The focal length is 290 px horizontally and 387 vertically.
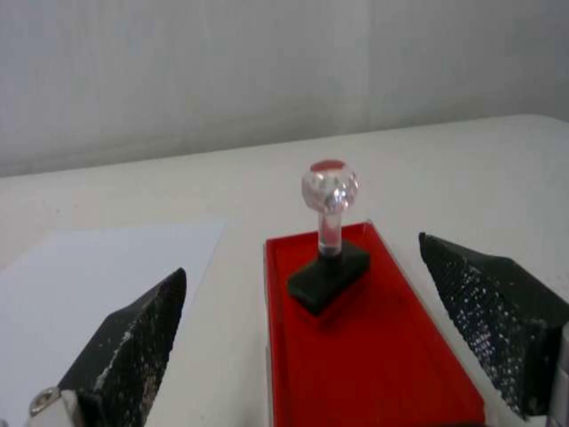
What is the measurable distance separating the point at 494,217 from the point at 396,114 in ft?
0.84

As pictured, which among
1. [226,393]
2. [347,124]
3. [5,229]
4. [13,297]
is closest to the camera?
[226,393]

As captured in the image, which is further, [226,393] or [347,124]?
[347,124]

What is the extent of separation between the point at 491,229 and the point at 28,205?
1.922 ft

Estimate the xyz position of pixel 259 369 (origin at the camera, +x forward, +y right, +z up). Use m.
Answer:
(0.183, -0.016, -0.073)

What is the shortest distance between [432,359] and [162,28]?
19.78 inches

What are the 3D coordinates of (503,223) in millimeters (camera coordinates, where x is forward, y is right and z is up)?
(275, 211, -6)

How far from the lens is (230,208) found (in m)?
0.35

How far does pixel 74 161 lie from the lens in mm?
538

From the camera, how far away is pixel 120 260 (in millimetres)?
290

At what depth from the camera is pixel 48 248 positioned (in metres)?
0.32

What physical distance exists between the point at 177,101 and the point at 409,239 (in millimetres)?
419

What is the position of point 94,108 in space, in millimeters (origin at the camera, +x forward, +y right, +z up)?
(506, -339, 143)

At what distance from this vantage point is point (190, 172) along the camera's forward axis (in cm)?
44.7

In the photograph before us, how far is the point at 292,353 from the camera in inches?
6.83

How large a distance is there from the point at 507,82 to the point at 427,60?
0.14m

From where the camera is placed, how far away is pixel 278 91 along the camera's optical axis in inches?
19.45

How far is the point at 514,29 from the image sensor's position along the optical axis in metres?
0.45

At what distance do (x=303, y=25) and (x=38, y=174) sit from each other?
504 millimetres

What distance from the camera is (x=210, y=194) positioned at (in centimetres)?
38.7

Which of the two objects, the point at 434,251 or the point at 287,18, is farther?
the point at 287,18

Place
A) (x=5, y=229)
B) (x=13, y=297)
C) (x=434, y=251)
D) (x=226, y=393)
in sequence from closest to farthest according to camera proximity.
(x=434, y=251) → (x=226, y=393) → (x=13, y=297) → (x=5, y=229)

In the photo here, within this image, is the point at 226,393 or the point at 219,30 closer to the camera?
the point at 226,393
